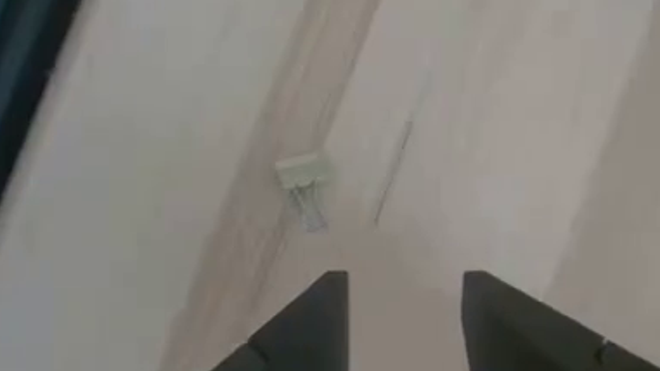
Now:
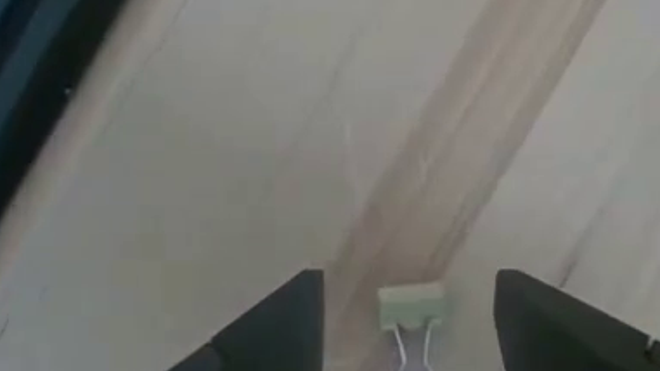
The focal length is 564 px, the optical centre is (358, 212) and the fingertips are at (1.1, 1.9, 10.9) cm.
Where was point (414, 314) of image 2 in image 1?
[305, 176]
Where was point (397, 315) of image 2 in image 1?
[294, 179]
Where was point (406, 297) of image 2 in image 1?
[296, 166]
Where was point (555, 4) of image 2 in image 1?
out of view
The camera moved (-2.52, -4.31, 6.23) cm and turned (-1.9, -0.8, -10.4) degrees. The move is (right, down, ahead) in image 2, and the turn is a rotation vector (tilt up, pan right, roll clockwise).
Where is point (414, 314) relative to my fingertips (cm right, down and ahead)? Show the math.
Match in image 1: (305, 176)
Lens distortion: small
Corrected for the turn = (305, 176) rotated by (1.9, 0.8, 10.4) degrees = (322, 149)
Shift in y = 149 - 314 = -165 px
Pixels from centre = 149 - 212 = -63 px
Depth = (focal length * move down - pixels from centre * move ahead) / shift = (564 * (-4.31) - (-63) * 6.23) / (-165) = (-2430.84 - (-392.49)) / (-165) = -2038.35 / (-165) = 12.4 cm
Right of the camera = (x - centre x) * depth / focal length = (414 - 358) * 12.4 / 564 = 1.2 cm
Down from the camera = (y - centre y) * depth / focal length = (314 - 212) * 12.4 / 564 = 2.2 cm
Offset = (right, down, depth) - fingertips = (1.2, 2.2, 12.4) - (1.1, 1.9, 10.9) = (0.1, 0.3, 1.5) cm
If I closed now, would that point be between the fingertips? maybe
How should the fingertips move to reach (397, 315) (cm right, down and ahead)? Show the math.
Match in image 1: (294, 179)
Lens distortion: small
Corrected for the turn = (294, 179) rotated by (1.9, 0.8, 10.4) degrees = (310, 150)
Shift in y = 150 - 315 = -165 px
Pixels from centre = 150 - 212 = -62 px
Depth = (focal length * move down - pixels from centre * move ahead) / shift = (564 * (-4.31) - (-62) * 6.23) / (-165) = (-2430.84 - (-386.26)) / (-165) = -2044.58 / (-165) = 12.4 cm
Right of the camera = (x - centre x) * depth / focal length = (397 - 358) * 12.4 / 564 = 0.9 cm
Down from the camera = (y - centre y) * depth / focal length = (315 - 212) * 12.4 / 564 = 2.3 cm
Offset = (right, down, depth) - fingertips = (0.9, 2.3, 12.4) - (1.1, 1.9, 10.9) = (-0.2, 0.4, 1.5) cm
If I closed now, would that point be between the fingertips? maybe
